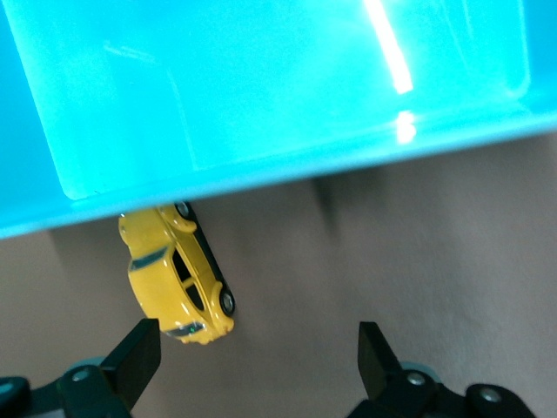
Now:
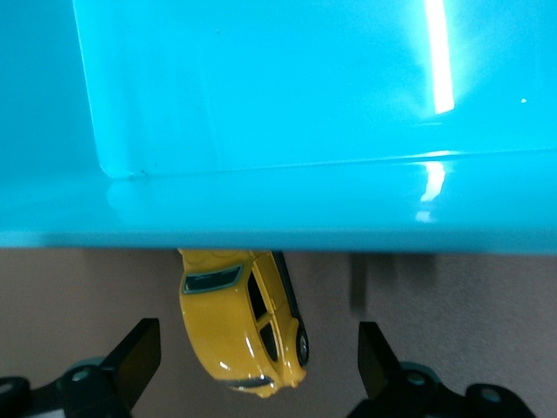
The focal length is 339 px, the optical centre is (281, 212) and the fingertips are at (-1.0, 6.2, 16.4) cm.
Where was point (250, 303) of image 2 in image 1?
[175, 270]
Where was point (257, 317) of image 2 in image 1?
[182, 280]
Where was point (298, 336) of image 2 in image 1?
[222, 294]
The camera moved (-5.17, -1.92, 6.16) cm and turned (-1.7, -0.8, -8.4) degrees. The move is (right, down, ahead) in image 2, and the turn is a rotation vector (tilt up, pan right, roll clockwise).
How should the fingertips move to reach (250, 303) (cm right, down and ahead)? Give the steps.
Same point in image 1: (175, 270)
Lens distortion: small
Corrected for the turn = (175, 270) rotated by (1.7, 0.8, 8.4) degrees = (174, 244)
Shift in x = 174 − 250 = -76 px
Pixels from centre = 174 − 281 = -107 px
Depth = (focal length × move right − pixels from centre × move ahead) ÷ shift = (339 × (-5.17) − (-107) × 6.16) ÷ (-76) = (-1752.63 − (-659.12)) ÷ (-76) = -1093.51 ÷ (-76) = 14.4 cm
Right of the camera = (x − centre x) × depth ÷ focal length = (250 − 281) × 14.4 ÷ 339 = -1.3 cm
Down from the camera = (y − centre y) × depth ÷ focal length = (303 − 212) × 14.4 ÷ 339 = 3.9 cm
From the fingertips = (right, down, depth) − fingertips = (-1.3, 3.9, 14.4) − (-1.0, 6.2, 16.4) = (-0.3, -2.3, -2.0) cm
Between the fingers? no
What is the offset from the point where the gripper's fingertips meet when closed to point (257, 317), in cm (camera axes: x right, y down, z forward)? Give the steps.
Same point in image 1: (182, 280)
Lens distortion: small
Corrected for the turn = (182, 280) rotated by (1.7, 0.8, 8.4) degrees = (180, 255)
Shift in x = 180 − 257 = -77 px
Pixels from centre = 180 − 281 = -101 px
Depth = (focal length × move right − pixels from centre × move ahead) ÷ shift = (339 × (-5.17) − (-101) × 6.16) ÷ (-77) = (-1752.63 − (-622.16)) ÷ (-77) = -1130.47 ÷ (-77) = 14.7 cm
Right of the camera = (x − centre x) × depth ÷ focal length = (257 − 281) × 14.7 ÷ 339 = -1.0 cm
Down from the camera = (y − centre y) × depth ÷ focal length = (317 − 212) × 14.7 ÷ 339 = 4.6 cm
From the fingertips = (right, down, depth) − fingertips = (-1.0, 4.6, 14.7) − (-1.0, 6.2, 16.4) = (0.0, -1.6, -1.7) cm
Between the fingers? no
